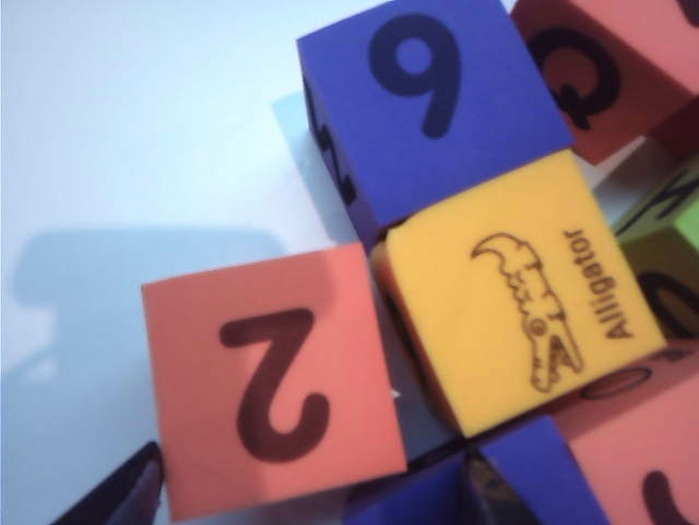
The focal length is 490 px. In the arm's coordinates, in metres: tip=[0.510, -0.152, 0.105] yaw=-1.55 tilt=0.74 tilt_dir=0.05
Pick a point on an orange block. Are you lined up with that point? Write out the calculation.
Orange block: pixel (277, 410)
Going straight down, the gripper lands at: (315, 455)
Error right in the picture ≈ -0.008 m
Error up in the picture ≈ 0.009 m
Picture right, in the arm's axes = (cos(yaw), sin(yaw)) = (cos(-1.55), sin(-1.55)) = (0.021, -1.000)
Picture up, in the arm's axes = (-sin(yaw), cos(yaw)) = (1.000, 0.021)
Move = error right × picture right + error up × picture up = -0.008 × (0.021, -1.000) + 0.009 × (1.000, 0.021) = (0.009, 0.008) m
Goal = tip + move = (0.510, -0.152) + (0.009, 0.008) = (0.519, -0.144) m
Distance to move = √(0.009² + 0.008²) = 0.012 m
Lined up (within 0.02 m)? 0.012 < 0.02, so yes
